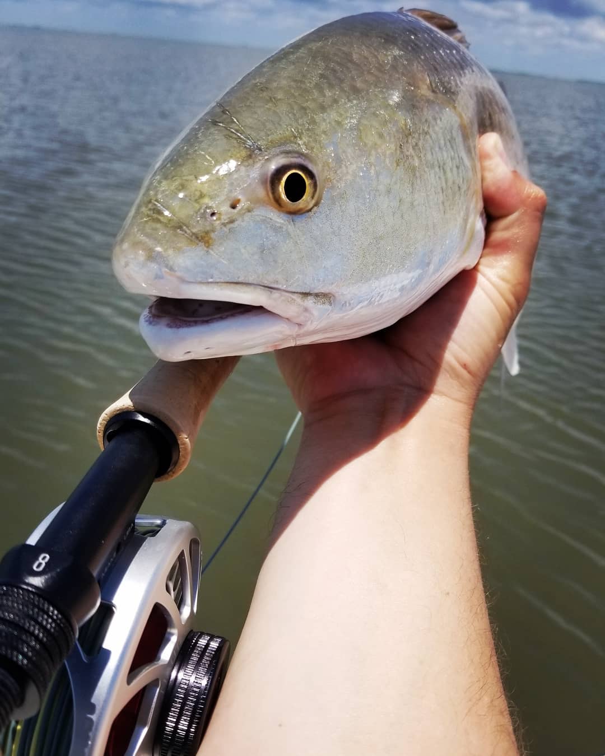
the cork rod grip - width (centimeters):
3
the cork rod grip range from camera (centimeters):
34
